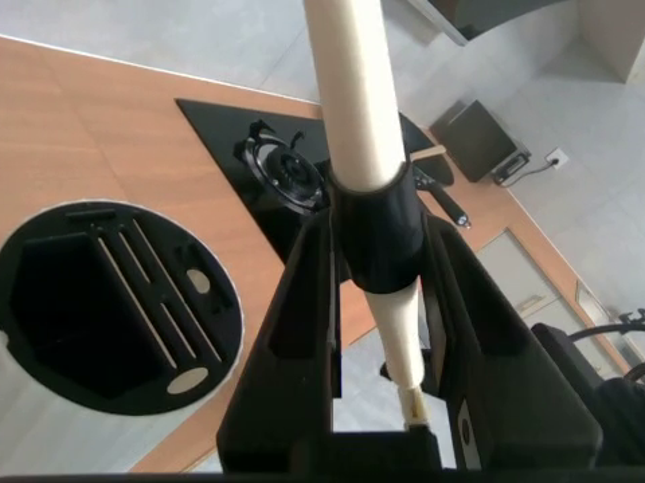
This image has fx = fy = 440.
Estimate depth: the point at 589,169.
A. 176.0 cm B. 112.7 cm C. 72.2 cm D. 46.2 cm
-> A. 176.0 cm
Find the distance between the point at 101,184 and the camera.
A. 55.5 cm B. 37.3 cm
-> A. 55.5 cm
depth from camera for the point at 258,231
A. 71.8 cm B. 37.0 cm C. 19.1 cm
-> A. 71.8 cm
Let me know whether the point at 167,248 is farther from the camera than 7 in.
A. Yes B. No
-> A. Yes
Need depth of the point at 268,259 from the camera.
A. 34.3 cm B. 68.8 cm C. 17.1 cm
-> B. 68.8 cm
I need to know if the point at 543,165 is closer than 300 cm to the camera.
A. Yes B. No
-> A. Yes
